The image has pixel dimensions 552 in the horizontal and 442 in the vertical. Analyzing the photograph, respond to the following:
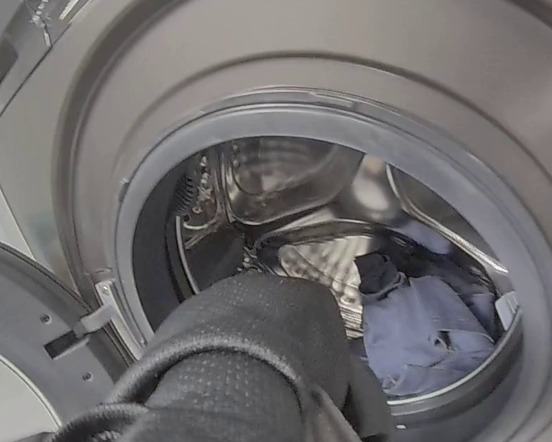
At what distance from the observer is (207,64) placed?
18.2 centimetres

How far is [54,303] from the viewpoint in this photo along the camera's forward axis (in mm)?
291

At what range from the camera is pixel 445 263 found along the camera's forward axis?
47.8 centimetres

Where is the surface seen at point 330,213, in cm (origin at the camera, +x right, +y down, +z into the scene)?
(7.9, -1.0, 51.9)

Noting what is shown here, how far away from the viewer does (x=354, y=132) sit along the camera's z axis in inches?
6.23

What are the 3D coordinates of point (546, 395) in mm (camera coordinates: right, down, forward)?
(154, 103, 171)

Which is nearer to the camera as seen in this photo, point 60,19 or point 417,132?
point 417,132

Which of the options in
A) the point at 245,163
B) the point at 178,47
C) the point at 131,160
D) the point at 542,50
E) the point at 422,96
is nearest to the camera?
the point at 542,50

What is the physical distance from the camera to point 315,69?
0.16 meters

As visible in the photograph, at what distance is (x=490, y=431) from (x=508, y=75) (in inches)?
8.52

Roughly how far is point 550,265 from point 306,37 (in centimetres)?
15.4

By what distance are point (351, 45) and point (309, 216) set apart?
0.40m

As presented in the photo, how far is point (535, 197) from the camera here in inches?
5.50

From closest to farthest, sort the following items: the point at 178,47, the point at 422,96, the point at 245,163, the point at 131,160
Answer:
1. the point at 422,96
2. the point at 178,47
3. the point at 131,160
4. the point at 245,163

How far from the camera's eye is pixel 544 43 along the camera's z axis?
0.360ft

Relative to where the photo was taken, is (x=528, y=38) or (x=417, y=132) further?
(x=417, y=132)

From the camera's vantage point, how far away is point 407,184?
0.45 meters

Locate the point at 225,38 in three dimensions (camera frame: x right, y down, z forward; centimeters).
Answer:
(-2.6, -9.2, 17.0)

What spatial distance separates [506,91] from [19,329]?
38.0cm

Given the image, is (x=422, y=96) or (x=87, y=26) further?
(x=87, y=26)

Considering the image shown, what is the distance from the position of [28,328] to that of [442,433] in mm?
354

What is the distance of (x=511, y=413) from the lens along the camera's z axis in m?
0.19

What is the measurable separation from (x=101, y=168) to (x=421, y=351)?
37.3cm
